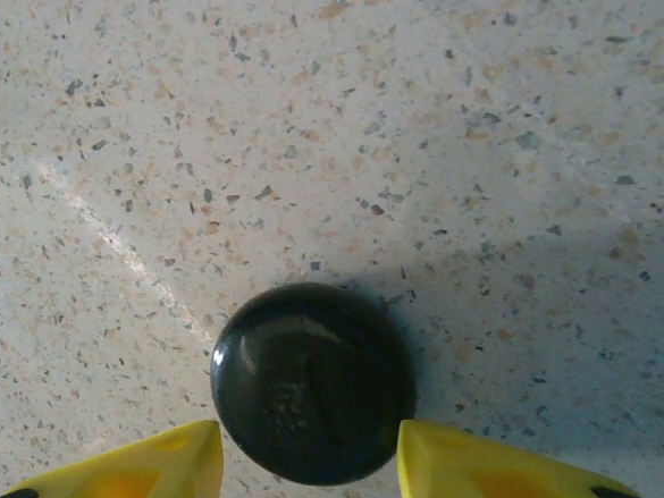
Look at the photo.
> How far should I advance the hand so its fingertips are level with the black case at pixel (312, 382) (centimetres)? Just the number.
0.6
